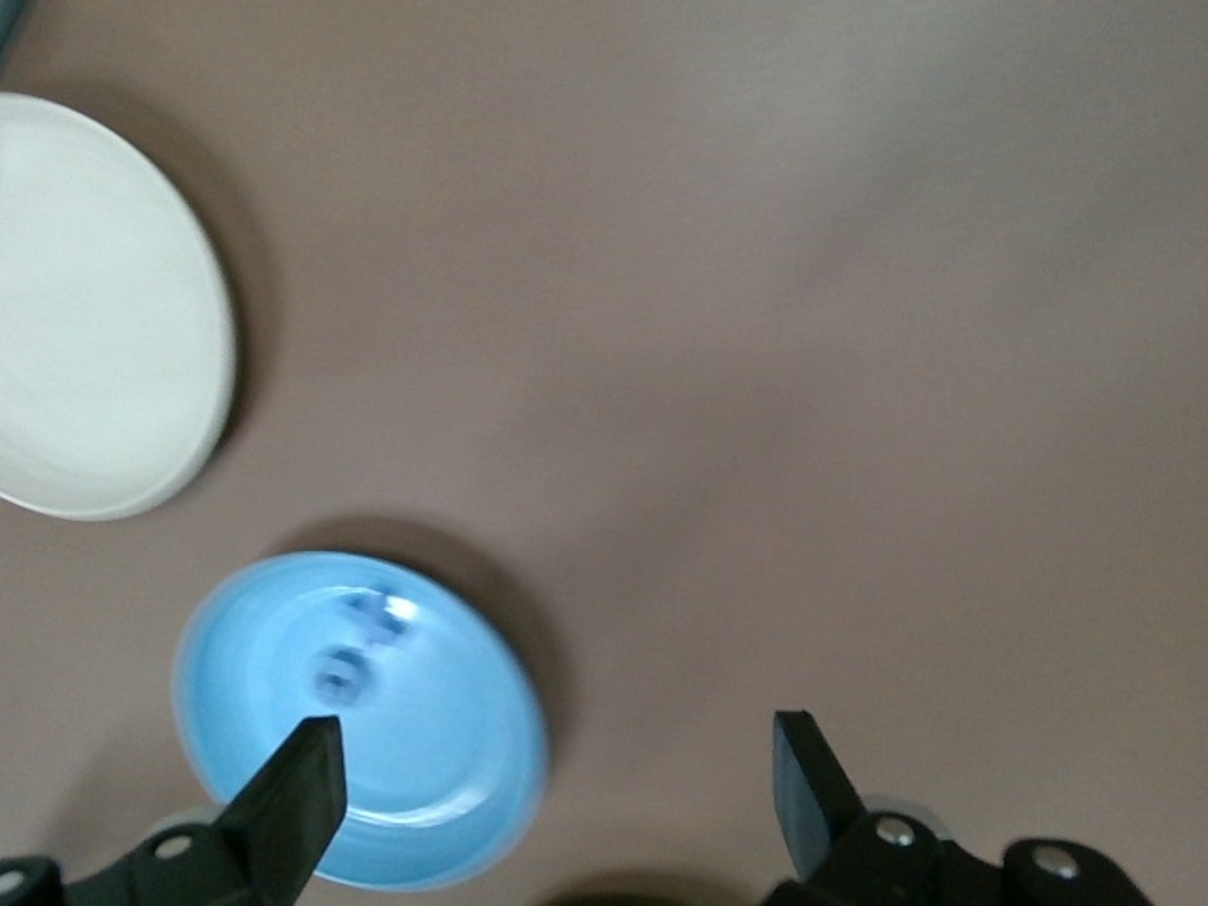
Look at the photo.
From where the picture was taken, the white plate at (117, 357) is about 36.0 cm away.
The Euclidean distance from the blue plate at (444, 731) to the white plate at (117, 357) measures 25.0 cm.
